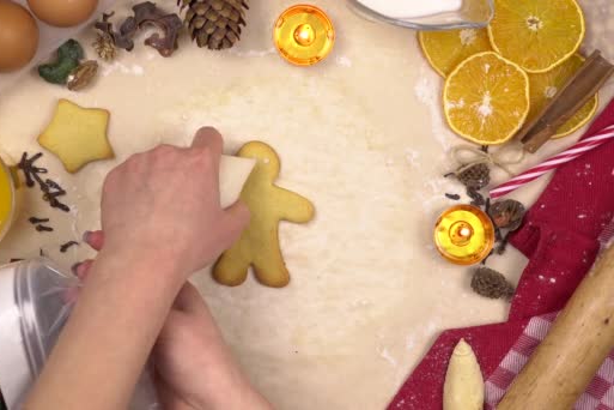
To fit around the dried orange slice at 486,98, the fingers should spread 6cm.
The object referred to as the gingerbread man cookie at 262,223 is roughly 9cm long.
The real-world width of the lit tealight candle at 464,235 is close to 4cm.
